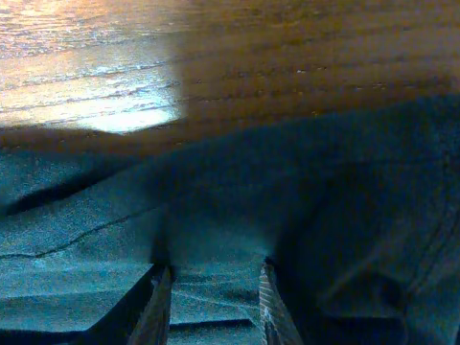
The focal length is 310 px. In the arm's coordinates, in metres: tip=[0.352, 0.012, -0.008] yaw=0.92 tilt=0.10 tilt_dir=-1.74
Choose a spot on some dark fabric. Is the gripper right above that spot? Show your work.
Dark fabric: pixel (369, 196)
Going straight down, the gripper lands at: (216, 277)
Offset right in the image ≈ 0.039 m
Offset up in the image ≈ 0.032 m
Image right, in the arm's axes = (cos(yaw), sin(yaw)) = (cos(0.92), sin(0.92)) = (0.606, 0.796)
Image up, in the arm's axes = (-sin(yaw), cos(yaw)) = (-0.796, 0.606)
Move = offset right × image right + offset up × image up = 0.039 × (0.606, 0.796) + 0.032 × (-0.796, 0.606) = (-0.002, 0.050) m
New position = tip + move = (0.352, 0.012) + (-0.002, 0.050) = (0.350, 0.062) m
Distance to move = √((-0.002)² + 0.050²) = 0.050 m
Lined up (within 0.02 m)? 0.050 ≥ 0.02, so no
